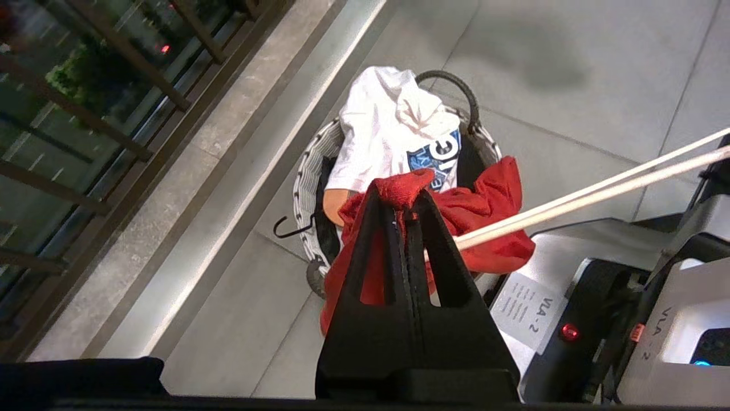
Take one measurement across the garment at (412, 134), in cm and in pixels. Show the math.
Physical size ~ 21.3 cm
Endpoints: (341, 125), (460, 141)
Size in pixels = sqrt((460 - 341)**2 + (141 - 125)**2) = 120 px
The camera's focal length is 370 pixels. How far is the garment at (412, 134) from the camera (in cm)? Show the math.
Depth = focal length * physical size / size in pixels = 370 * 21.3 / 120 = 65.7 cm
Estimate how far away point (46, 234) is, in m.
0.681
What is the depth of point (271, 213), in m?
1.041
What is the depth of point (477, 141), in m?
0.648
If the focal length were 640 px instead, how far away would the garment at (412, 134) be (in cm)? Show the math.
Depth = focal length * physical size / size in pixels = 640 * 21.3 / 120 = 113.6 cm
